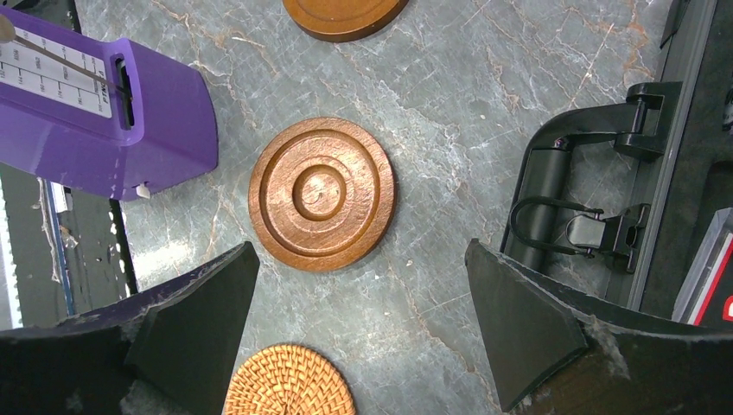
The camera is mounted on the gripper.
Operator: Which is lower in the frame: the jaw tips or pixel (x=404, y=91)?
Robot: the jaw tips
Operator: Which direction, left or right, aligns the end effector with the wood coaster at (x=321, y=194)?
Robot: left
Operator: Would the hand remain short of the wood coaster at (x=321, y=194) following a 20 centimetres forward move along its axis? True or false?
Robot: false
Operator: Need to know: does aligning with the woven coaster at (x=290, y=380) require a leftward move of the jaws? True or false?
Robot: true
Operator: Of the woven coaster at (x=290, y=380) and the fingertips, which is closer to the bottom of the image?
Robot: the woven coaster at (x=290, y=380)
